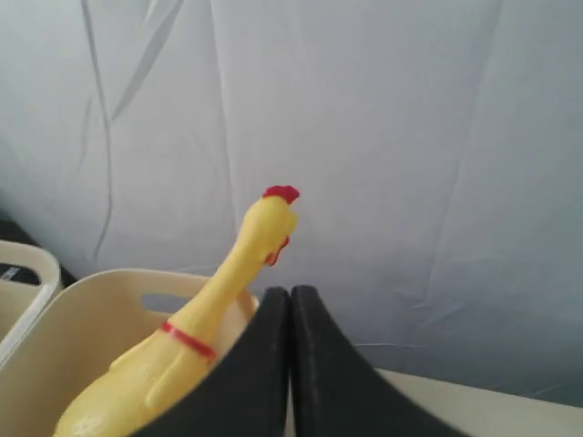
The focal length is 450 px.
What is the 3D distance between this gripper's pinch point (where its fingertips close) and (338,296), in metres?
0.507

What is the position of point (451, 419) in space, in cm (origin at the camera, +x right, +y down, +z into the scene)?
(16.4, 22.3, 46.0)

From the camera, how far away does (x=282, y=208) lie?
0.387 m

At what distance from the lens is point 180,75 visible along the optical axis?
482 millimetres

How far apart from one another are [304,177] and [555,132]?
250 mm

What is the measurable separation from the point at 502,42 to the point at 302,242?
31.6cm

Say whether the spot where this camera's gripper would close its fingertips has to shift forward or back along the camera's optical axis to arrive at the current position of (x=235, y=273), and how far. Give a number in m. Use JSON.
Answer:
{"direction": "forward", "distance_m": 0.248}

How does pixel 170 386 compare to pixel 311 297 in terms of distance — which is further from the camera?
pixel 170 386

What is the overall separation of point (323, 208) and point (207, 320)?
226mm

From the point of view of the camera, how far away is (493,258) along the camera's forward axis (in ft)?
1.657

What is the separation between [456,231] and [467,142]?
0.362 ft

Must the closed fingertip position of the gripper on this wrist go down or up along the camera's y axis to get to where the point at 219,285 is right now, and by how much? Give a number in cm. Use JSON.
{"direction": "down", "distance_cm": 3.8}

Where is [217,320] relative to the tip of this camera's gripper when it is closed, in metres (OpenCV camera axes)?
(-0.058, 0.066, 0.243)

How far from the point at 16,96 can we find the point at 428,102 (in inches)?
19.02

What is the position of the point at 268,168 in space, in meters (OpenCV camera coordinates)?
(-0.025, -0.036, 0.525)

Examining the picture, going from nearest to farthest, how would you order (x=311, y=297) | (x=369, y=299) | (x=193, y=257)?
(x=311, y=297) < (x=369, y=299) < (x=193, y=257)

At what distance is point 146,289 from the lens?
1.362 feet

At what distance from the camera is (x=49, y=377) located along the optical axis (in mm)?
365

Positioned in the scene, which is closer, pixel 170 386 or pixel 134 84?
pixel 170 386

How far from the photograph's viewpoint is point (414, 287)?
564mm

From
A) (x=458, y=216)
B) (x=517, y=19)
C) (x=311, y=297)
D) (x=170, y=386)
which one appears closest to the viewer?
(x=311, y=297)

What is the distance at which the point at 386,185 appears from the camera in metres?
0.492

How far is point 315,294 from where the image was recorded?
0.356ft

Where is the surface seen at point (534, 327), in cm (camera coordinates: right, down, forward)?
(29.4, 15.4, 54.4)

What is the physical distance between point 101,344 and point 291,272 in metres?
0.265

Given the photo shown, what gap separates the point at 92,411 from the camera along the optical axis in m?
0.314
